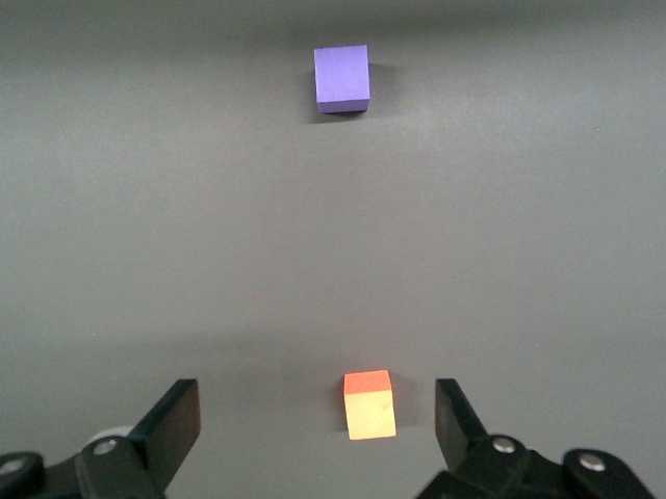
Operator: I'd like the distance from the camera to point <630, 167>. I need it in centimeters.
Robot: Approximately 52 cm.
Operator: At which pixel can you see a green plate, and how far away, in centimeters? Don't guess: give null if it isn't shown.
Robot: null
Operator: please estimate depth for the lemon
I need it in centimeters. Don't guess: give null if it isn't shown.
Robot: null
